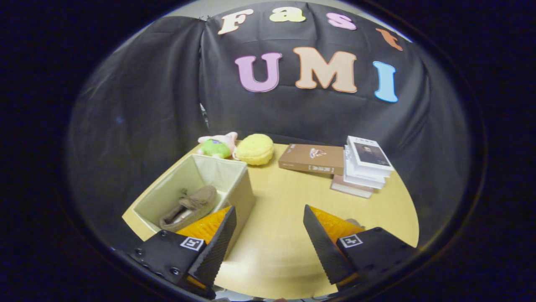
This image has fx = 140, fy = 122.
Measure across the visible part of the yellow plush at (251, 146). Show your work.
Actual span ≈ 15.3 cm
Edge pixels: (240, 142), (272, 156)
Span in the image = √((272 - 240)² + (156 - 142)²) = 35 px
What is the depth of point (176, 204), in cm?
32.1
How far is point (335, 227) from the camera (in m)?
0.090
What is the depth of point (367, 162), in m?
0.420
